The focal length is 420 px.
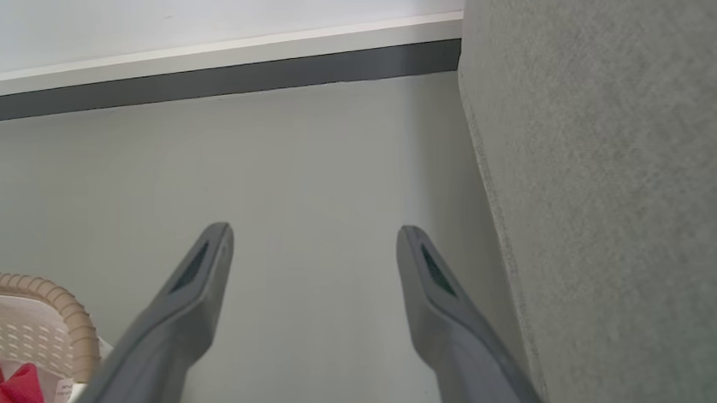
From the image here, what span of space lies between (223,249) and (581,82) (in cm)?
12.3

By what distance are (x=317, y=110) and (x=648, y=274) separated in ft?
1.317

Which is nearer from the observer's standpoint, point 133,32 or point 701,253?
point 701,253

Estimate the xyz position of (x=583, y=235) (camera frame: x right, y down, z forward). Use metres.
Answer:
(0.073, 0.011, 0.140)

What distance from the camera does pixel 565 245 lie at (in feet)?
0.500

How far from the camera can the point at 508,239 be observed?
21.4cm

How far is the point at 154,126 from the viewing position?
470mm

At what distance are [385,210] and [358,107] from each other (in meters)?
0.143

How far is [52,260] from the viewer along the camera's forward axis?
1.217 feet

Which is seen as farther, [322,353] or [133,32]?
[133,32]

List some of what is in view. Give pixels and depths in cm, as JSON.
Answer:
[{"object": "dark baseboard", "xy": [157, 86], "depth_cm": 48.5}, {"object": "basket", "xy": [30, 288], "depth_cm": 19.4}, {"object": "seat", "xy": [672, 168], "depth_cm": 10.3}]

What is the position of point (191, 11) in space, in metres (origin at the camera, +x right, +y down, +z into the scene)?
(-0.179, -0.203, 0.427)

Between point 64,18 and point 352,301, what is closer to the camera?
point 352,301

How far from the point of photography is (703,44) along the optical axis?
0.095 m

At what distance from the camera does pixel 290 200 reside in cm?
40.2

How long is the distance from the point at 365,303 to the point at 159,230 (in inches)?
8.38

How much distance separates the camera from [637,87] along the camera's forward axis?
0.374 feet

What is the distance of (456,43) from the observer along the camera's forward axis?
0.469 metres
